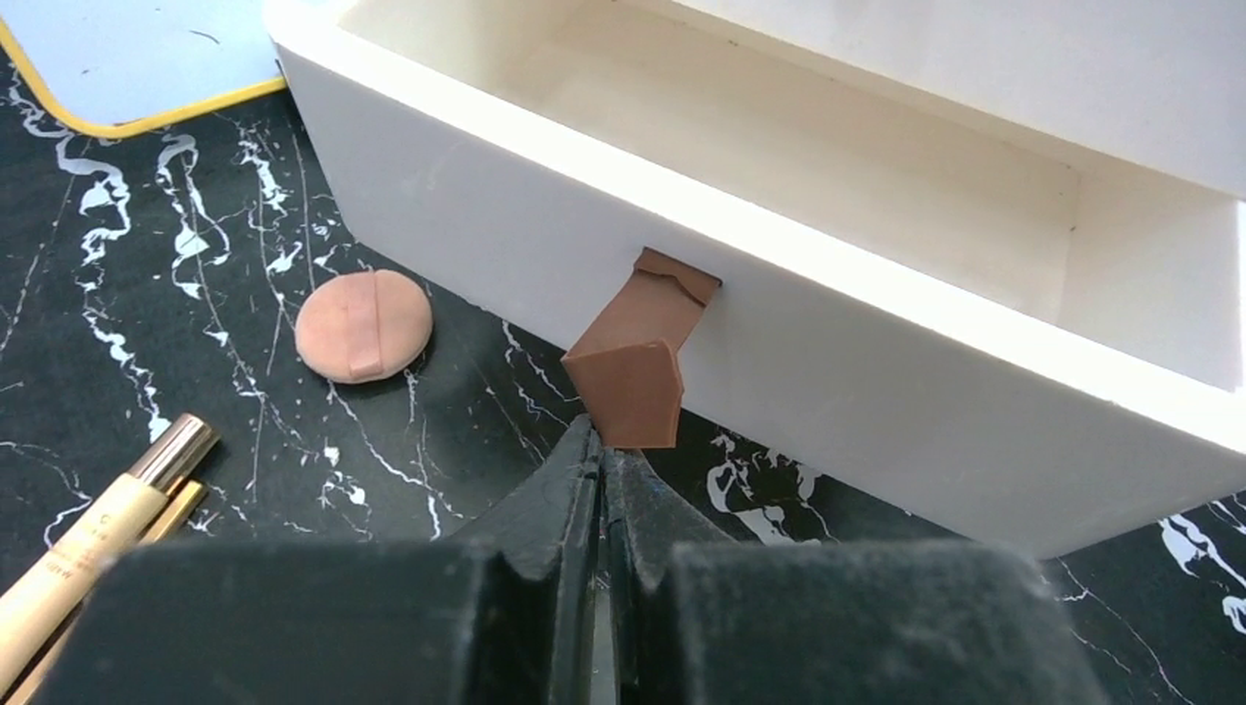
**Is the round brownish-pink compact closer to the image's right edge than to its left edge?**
No.

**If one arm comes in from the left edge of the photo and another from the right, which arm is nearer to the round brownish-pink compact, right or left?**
Left.

